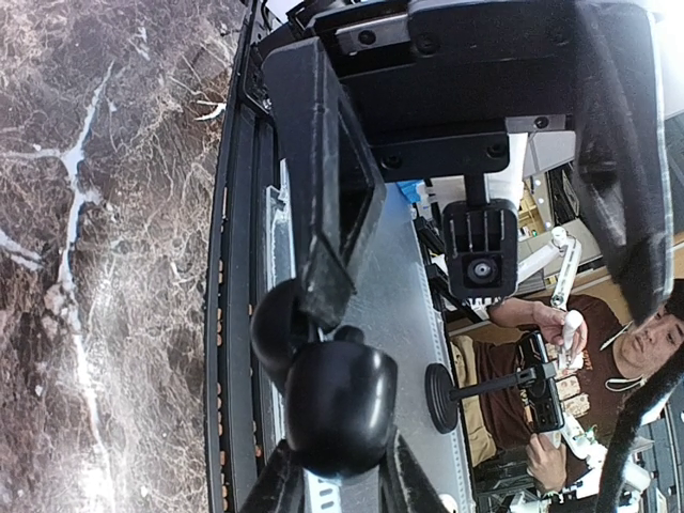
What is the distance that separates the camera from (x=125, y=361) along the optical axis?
164mm

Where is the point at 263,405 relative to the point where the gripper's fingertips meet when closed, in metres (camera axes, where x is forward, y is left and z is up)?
(0.144, 0.051, -0.048)

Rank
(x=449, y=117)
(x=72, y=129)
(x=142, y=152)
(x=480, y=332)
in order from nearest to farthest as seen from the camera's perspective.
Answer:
(x=449, y=117) < (x=72, y=129) < (x=142, y=152) < (x=480, y=332)

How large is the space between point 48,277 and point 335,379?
0.158m

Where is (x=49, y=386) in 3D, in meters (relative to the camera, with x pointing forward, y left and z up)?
(0.124, 0.128, -0.058)

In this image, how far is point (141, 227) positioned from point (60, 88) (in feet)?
0.359

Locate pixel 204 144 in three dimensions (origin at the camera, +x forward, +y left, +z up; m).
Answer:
(0.281, 0.106, 0.093)

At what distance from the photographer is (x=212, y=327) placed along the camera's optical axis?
8.87 inches

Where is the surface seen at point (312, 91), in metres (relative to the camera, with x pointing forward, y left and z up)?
(0.087, 0.005, 0.043)

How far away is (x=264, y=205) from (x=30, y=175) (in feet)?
0.672

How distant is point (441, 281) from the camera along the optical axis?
0.725 meters

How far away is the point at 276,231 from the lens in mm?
320

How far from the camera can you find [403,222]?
690mm

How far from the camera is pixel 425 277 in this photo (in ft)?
2.281

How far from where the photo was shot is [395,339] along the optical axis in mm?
464

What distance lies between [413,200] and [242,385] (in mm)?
639

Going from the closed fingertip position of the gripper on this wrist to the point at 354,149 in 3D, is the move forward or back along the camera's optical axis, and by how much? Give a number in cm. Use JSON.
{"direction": "forward", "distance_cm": 2.2}

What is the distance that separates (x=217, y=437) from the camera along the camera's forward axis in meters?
0.195

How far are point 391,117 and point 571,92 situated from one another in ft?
0.218

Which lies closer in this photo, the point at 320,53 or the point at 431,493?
the point at 431,493

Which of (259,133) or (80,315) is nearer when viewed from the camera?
(80,315)

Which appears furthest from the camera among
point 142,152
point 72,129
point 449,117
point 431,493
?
point 142,152

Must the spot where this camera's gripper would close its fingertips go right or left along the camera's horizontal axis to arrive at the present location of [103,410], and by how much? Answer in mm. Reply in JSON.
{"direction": "left", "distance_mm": 113}

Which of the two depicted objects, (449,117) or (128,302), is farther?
(128,302)

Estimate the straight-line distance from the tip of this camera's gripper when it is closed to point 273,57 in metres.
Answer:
0.114

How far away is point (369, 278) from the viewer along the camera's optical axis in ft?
1.502

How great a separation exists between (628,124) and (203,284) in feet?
0.770
